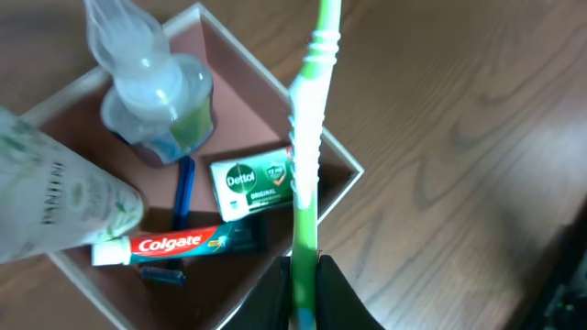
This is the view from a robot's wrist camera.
In the real scene, point column 351, row 60 and point column 229, row 97 are separated by 15.6 centimeters, point to point.
Out of point column 173, row 82 and point column 351, row 60, the one further from the camera is point column 351, row 60.
The photo places point column 182, row 145 at a depth of 25.3 centimeters.
